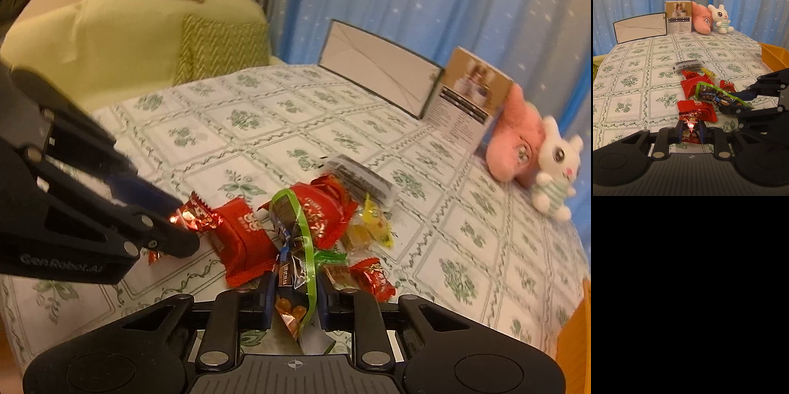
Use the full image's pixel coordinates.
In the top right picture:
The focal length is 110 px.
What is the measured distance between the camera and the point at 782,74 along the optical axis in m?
0.133

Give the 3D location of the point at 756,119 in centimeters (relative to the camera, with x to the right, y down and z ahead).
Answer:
(8.4, 2.9, 12.7)

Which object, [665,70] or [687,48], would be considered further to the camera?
[687,48]

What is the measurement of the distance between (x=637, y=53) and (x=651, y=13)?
0.836 feet

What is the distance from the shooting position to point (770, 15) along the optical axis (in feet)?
1.877

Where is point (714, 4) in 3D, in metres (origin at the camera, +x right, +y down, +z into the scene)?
(0.165, -0.652, 0.576)

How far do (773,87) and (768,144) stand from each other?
4.27 inches

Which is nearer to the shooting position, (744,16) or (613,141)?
(613,141)

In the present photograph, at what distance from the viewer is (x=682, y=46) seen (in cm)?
39.3

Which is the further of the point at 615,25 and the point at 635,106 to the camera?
the point at 615,25

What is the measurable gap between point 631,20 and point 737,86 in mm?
541

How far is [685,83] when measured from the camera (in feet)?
0.768

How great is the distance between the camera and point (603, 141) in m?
0.154

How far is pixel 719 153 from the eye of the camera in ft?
0.207

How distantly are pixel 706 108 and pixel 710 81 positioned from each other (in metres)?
0.071

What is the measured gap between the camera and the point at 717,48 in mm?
402

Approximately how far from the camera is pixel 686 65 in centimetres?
27.8
